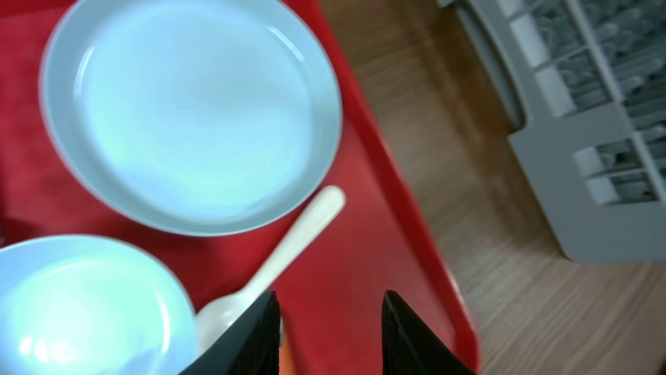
**Question:** How far must you still advance to be level with the red tray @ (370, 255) (centimetres)?
**Answer:** Around 15.5 cm

**Question:** Relative to my gripper, is the red tray on the left or the right?
**Answer:** Right

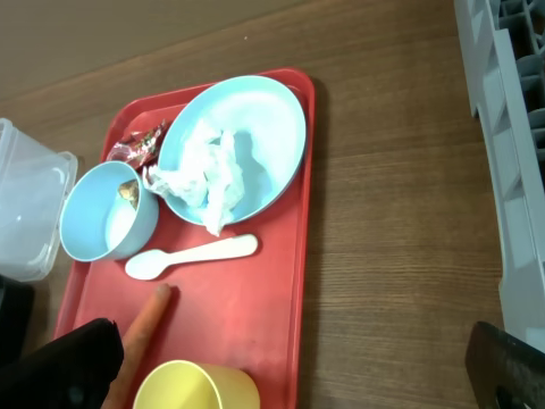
**Question:** How far must you still advance to be level with the candy wrapper @ (136, 151) (centimetres)?
**Answer:** Around 38.3 cm

**Question:** Relative to my gripper, is the plate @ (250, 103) on the left or the right?
**Answer:** Left

